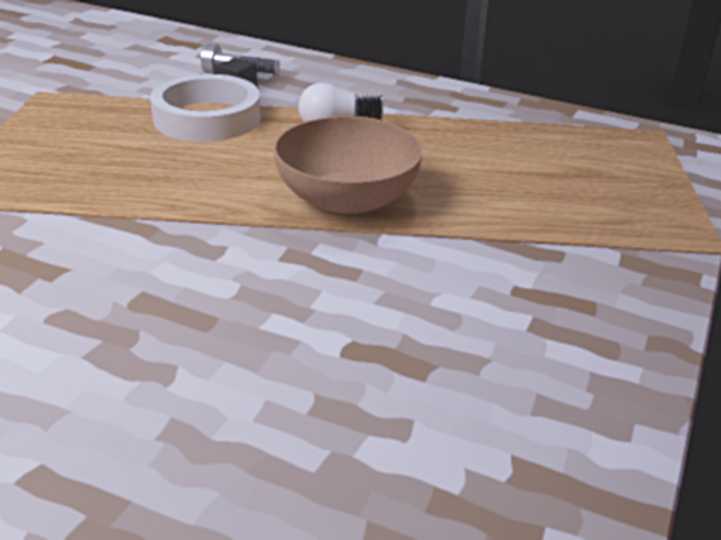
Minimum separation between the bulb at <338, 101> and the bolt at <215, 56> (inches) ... 4.0 inches
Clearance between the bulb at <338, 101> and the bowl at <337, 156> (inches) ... 1.9 inches
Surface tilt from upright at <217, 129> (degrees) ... 0 degrees
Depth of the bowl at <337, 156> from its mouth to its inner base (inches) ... 1.5 inches
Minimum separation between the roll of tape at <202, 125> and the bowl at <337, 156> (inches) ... 3.3 inches
